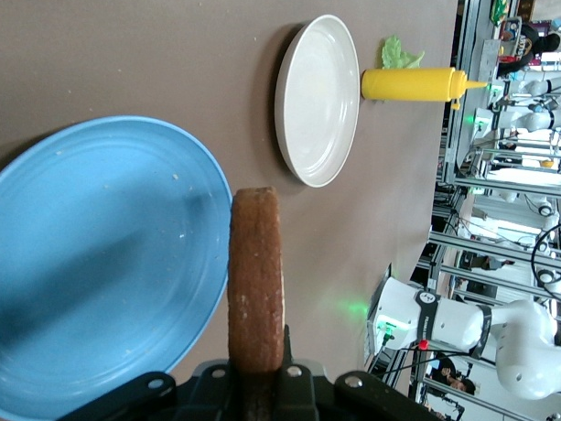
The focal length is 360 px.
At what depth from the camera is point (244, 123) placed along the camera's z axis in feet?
1.140

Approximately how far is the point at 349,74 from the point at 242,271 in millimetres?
427

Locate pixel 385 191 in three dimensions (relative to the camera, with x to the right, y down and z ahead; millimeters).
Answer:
(247, -44, 828)

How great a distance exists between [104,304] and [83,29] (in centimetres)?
17.4

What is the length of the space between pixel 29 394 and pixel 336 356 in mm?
627

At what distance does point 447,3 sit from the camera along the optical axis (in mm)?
1005

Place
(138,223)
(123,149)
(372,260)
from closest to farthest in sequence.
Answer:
(123,149) < (138,223) < (372,260)

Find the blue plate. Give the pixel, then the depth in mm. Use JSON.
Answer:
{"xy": [91, 262], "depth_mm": 231}

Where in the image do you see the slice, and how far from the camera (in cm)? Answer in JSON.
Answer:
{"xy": [256, 280], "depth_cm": 12.0}

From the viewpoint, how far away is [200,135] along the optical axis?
0.992 feet

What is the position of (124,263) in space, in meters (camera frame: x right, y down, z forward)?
(-0.111, 0.037, 0.253)

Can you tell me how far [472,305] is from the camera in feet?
2.868

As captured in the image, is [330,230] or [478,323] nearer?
[330,230]

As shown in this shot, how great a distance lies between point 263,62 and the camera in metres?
0.353

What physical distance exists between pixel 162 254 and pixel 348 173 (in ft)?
1.297

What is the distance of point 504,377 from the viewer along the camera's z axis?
2.522ft

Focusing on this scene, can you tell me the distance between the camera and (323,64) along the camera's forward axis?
0.442m

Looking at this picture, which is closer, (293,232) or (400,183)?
(293,232)

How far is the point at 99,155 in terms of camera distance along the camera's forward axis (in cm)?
22.1
